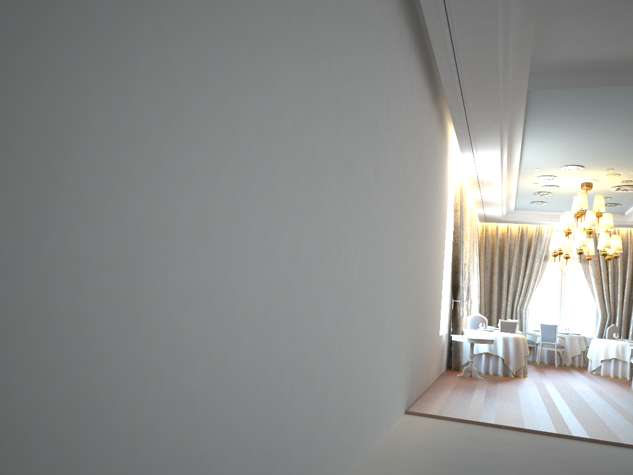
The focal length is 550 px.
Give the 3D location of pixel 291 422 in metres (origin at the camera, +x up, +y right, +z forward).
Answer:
(-1.02, -0.14, 3.02)

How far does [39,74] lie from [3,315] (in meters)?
0.57

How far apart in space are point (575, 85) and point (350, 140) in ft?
16.0

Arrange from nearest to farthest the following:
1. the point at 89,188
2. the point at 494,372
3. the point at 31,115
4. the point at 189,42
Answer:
the point at 31,115
the point at 89,188
the point at 189,42
the point at 494,372

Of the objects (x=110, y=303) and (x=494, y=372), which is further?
(x=494, y=372)

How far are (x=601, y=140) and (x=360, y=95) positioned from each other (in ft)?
22.7

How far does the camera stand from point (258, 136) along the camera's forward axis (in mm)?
2455

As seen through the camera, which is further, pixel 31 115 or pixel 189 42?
pixel 189 42

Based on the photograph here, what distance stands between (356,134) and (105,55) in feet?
8.73

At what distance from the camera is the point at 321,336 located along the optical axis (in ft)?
11.3

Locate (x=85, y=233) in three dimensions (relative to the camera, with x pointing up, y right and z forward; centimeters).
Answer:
(1, -62, 148)

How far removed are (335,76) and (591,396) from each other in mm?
8247

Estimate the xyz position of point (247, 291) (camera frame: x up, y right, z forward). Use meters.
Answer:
(-0.24, -0.31, 2.43)

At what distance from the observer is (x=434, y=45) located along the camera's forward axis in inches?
231

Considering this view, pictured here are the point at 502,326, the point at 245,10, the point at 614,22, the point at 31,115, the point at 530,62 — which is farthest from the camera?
the point at 502,326

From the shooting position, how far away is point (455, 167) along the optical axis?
37.4 feet

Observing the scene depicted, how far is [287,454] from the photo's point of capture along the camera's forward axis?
2.98 m

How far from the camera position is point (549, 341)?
1433 cm

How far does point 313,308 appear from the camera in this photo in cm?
327

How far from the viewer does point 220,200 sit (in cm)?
217

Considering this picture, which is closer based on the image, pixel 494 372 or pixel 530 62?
pixel 530 62

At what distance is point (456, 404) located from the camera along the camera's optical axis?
24.2ft

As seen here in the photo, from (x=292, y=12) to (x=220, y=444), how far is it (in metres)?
2.06
